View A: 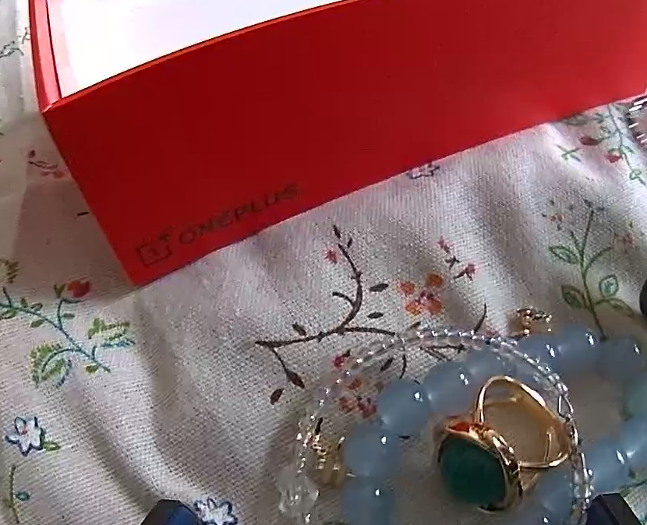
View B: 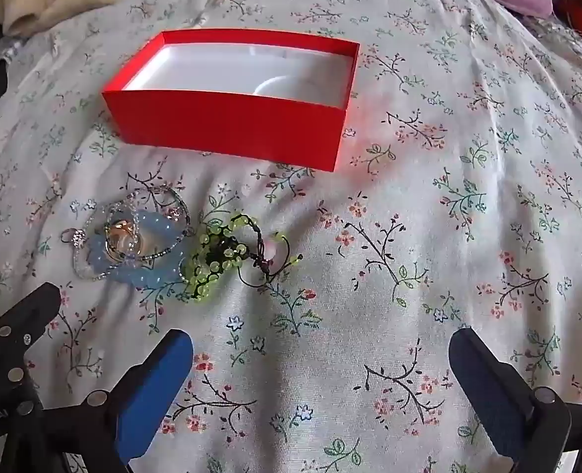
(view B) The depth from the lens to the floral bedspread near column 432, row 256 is seven inches.
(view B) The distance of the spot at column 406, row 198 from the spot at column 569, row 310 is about six inches.
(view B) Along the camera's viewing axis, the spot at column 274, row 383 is six inches out.
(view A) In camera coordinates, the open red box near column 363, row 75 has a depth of five inches.
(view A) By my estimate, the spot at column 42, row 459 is four inches from the camera.
